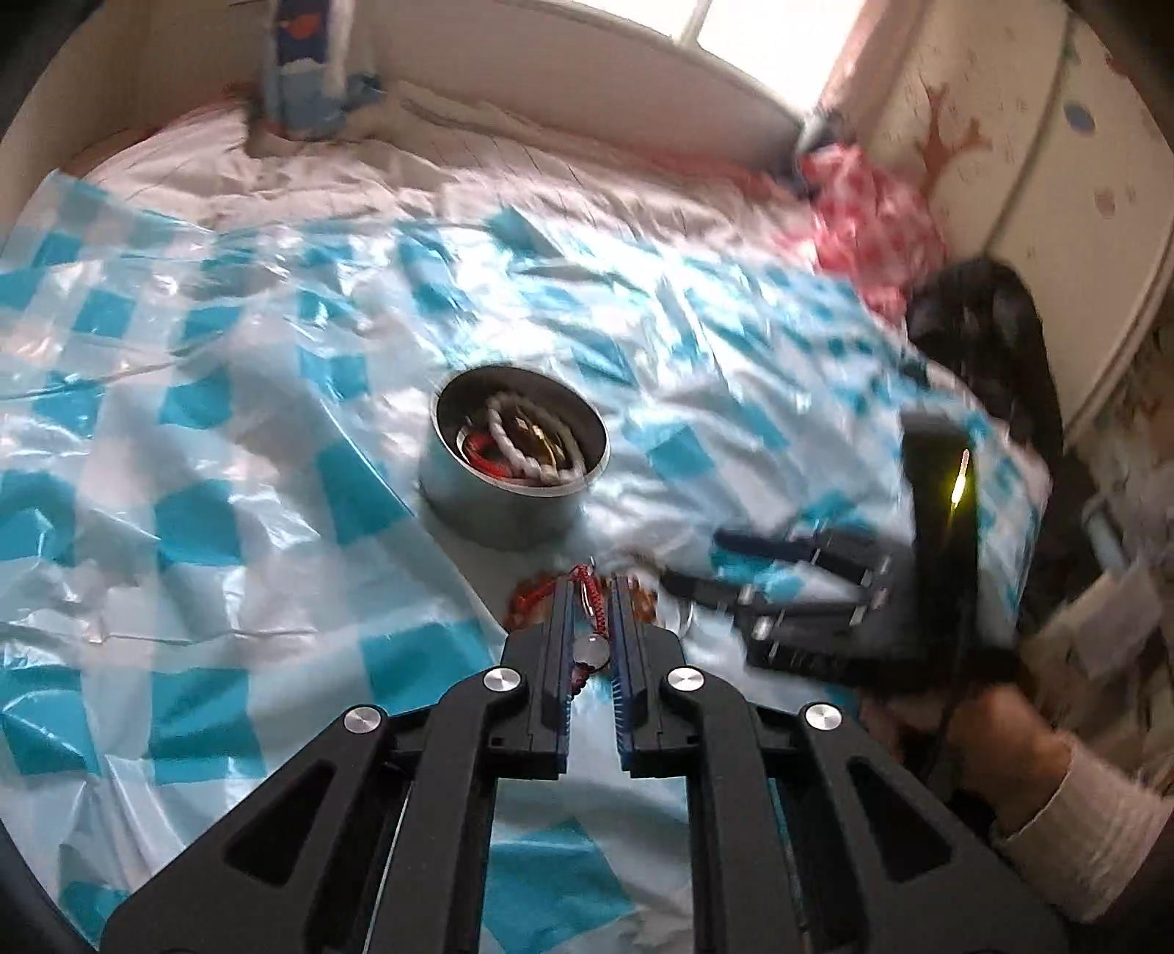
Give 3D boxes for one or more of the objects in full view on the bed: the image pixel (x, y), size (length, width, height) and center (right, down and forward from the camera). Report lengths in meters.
- round metal bowl: [488, 512]; [0.101, 0.098, 0.035]; [-0.039, -0.015, 0.250] m

